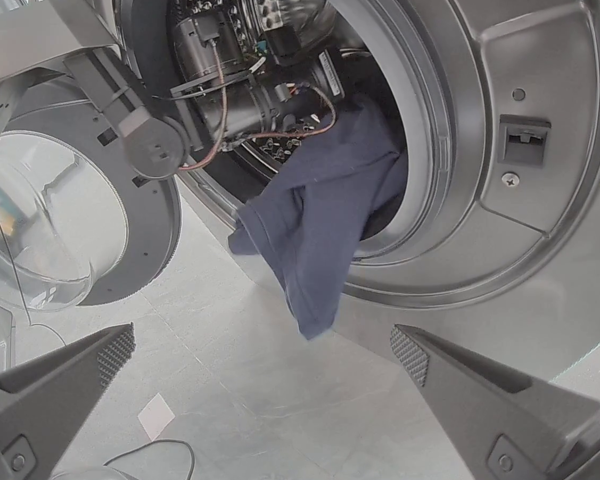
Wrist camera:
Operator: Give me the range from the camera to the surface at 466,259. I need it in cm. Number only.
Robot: 17.8
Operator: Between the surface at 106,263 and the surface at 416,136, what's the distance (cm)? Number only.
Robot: 49.9
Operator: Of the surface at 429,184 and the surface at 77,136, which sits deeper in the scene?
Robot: surface at 77,136
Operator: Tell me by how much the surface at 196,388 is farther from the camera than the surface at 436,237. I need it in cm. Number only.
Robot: 40.9
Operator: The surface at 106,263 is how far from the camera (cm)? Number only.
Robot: 41.8
